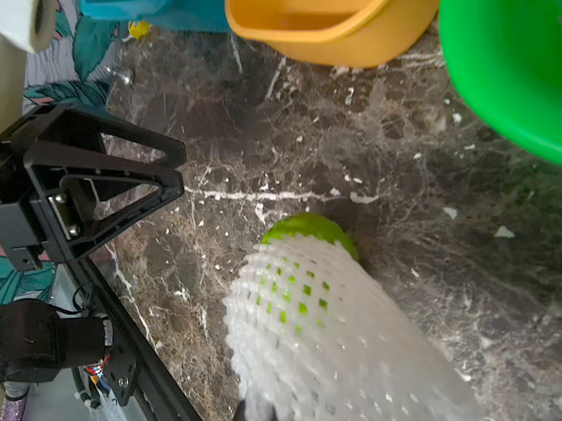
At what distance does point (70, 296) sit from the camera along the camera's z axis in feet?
1.843

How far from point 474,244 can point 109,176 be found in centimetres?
20.8

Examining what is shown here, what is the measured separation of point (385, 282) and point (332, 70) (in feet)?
0.536

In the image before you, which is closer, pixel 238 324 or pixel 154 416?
pixel 238 324

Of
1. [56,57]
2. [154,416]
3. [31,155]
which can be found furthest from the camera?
[56,57]

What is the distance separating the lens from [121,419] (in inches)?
15.64

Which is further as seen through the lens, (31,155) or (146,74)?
(146,74)

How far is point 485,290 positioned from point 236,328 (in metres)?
0.153

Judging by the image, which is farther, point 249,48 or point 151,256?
point 151,256

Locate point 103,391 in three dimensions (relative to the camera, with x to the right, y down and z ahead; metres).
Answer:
(-0.252, 0.239, 0.424)

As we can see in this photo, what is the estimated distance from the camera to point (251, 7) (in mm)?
281

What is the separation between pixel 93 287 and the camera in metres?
0.492

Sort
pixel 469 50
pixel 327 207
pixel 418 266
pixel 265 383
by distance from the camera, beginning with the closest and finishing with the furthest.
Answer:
pixel 265 383 → pixel 469 50 → pixel 418 266 → pixel 327 207

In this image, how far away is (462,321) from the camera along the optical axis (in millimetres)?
189

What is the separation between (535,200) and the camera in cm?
17.9

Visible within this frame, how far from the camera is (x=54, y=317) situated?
0.392 metres

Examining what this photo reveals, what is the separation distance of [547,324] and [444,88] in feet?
0.448

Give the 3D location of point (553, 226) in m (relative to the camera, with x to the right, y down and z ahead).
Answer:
(0.136, 0.008, 0.173)

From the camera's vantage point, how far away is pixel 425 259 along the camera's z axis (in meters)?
0.207

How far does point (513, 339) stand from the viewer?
174mm

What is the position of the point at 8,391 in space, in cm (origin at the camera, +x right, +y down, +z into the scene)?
(-59.5, 37.0, 64.0)

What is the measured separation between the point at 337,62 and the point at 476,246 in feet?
0.491

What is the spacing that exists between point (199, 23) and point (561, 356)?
373 millimetres
